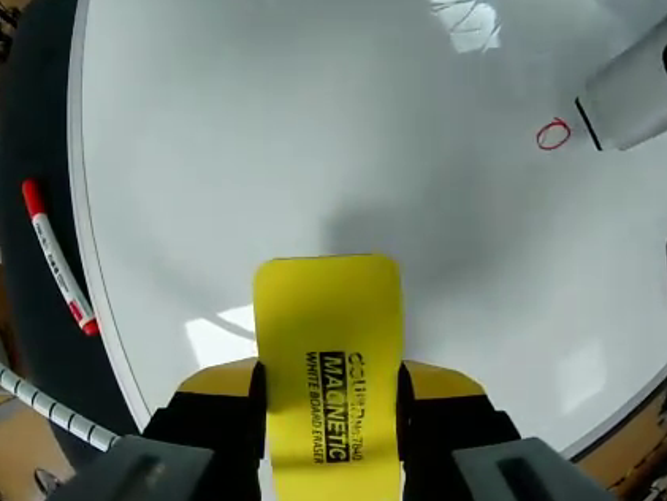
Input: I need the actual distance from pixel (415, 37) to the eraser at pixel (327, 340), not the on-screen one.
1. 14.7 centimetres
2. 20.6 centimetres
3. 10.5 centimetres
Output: 2
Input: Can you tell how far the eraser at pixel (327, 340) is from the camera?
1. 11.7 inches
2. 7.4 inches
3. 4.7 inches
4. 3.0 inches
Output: 3
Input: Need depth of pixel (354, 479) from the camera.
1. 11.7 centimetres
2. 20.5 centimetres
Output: 1
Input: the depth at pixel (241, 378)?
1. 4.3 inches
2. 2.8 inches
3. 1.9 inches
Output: 1
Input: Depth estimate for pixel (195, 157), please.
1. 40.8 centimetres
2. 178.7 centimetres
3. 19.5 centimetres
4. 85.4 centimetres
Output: 3
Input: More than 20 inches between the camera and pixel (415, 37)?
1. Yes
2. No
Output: 2
